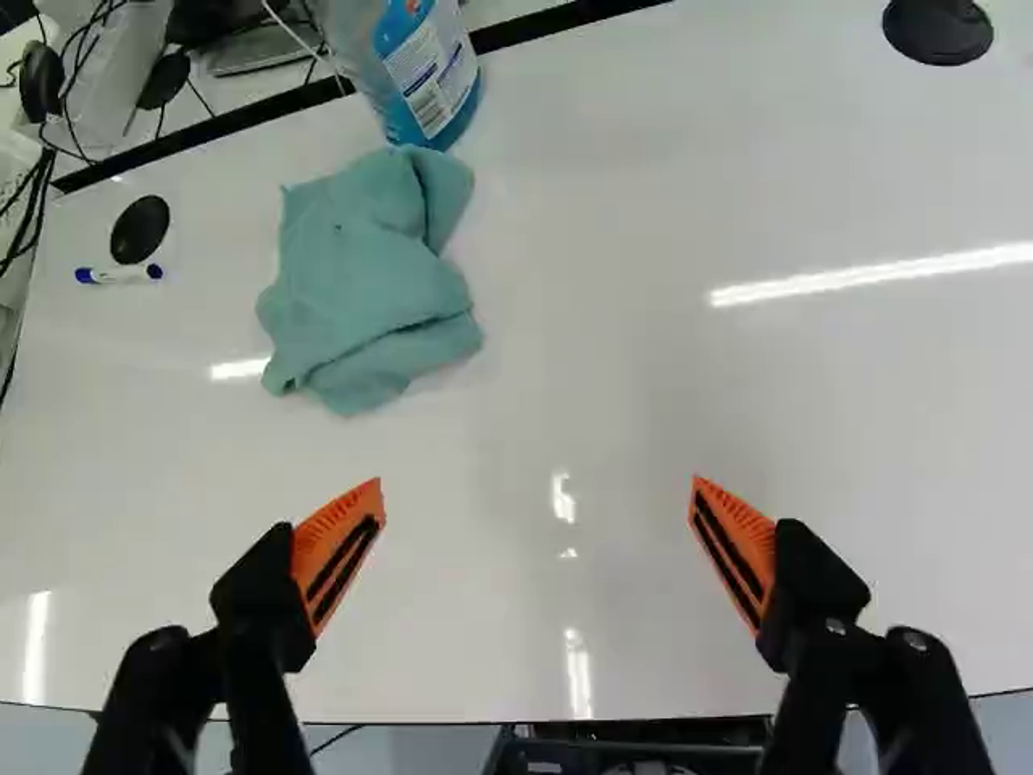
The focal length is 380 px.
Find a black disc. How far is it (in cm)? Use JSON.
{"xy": [141, 226], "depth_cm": 43.7}
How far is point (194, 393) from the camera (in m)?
0.379
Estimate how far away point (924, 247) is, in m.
0.280
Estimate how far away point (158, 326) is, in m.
0.404
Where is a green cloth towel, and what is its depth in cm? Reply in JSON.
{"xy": [363, 310], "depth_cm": 30.0}
